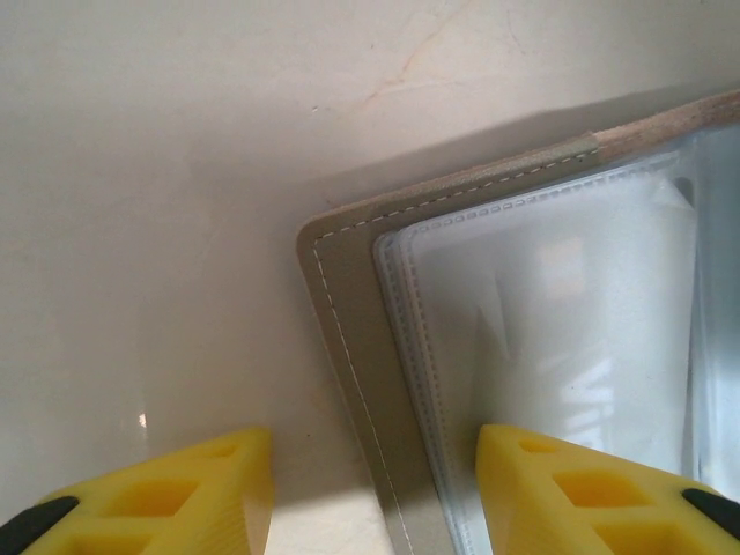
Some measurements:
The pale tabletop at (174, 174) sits 7.8 cm from the camera.
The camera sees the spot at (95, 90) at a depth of 7.3 cm.
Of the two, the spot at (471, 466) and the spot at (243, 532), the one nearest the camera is the spot at (243, 532).
